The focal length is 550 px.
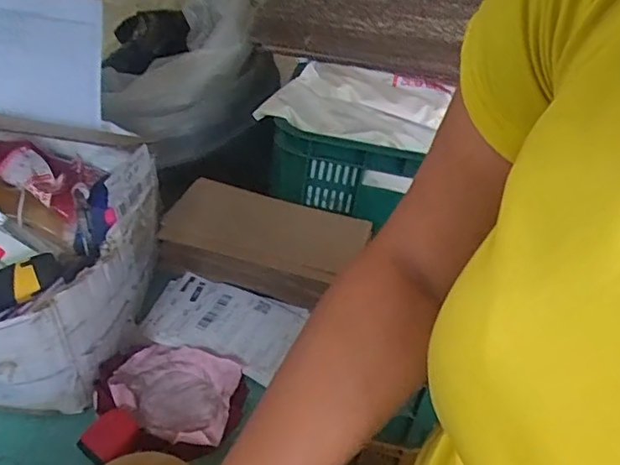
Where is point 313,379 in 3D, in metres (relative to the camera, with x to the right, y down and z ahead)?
(0.002, 0.091, 0.339)

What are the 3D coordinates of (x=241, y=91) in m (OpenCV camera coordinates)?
(-0.122, -0.249, 0.963)

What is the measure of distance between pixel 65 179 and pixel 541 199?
1.795 feet

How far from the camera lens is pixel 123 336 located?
0.60m

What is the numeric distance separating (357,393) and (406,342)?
0.137 feet

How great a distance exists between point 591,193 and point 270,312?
1.756 ft

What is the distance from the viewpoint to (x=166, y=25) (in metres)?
1.11

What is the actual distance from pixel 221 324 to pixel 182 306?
0.210 feet

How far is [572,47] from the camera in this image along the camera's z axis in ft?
0.65

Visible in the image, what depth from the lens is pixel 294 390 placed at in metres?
0.34

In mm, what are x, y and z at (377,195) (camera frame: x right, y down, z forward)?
(89, -50, 743)

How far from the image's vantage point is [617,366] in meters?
0.17

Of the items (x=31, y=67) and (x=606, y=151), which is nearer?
(x=606, y=151)

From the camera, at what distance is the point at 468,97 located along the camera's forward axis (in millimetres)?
255

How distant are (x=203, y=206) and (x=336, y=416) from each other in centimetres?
45.8

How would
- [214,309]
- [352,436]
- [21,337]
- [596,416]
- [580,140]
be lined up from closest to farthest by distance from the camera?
1. [596,416]
2. [580,140]
3. [352,436]
4. [21,337]
5. [214,309]

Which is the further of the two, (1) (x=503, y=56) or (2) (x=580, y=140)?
(1) (x=503, y=56)

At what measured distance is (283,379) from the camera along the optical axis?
1.160 ft

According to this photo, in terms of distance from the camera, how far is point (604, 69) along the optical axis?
0.604 feet

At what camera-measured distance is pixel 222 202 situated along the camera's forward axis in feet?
2.46

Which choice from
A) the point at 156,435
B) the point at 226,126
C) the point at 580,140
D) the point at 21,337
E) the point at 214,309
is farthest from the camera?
the point at 226,126

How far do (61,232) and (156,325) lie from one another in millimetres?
157
